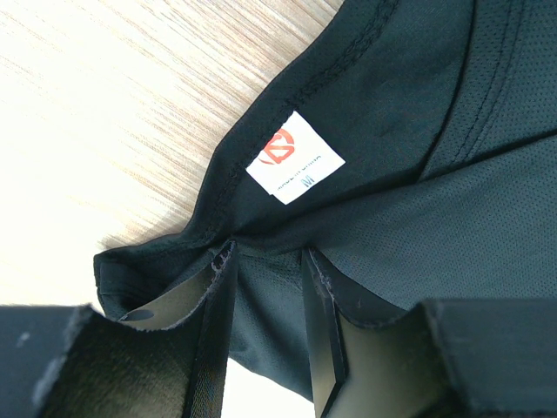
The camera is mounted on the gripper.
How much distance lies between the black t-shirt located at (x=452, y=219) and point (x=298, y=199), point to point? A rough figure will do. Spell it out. six centimetres
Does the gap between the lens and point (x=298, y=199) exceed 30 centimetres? no
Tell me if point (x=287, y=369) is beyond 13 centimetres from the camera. yes
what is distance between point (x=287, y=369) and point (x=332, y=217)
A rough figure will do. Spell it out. ten centimetres
